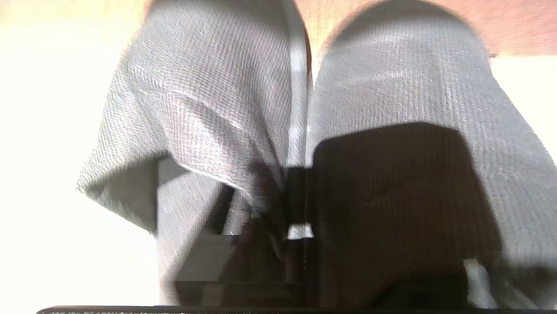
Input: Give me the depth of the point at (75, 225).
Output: 8.5 inches
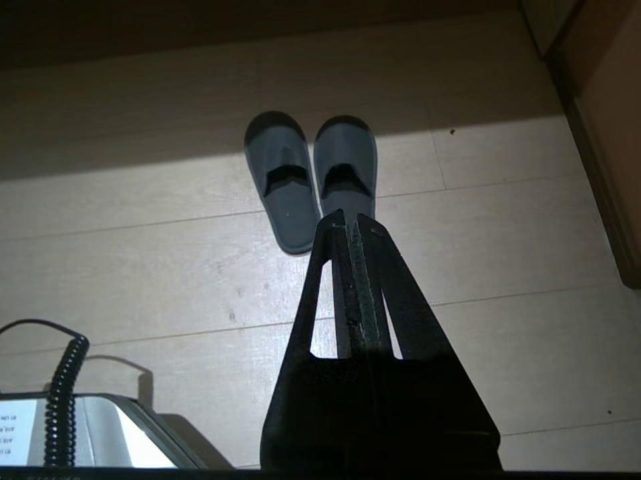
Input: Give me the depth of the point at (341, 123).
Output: 29.8 inches
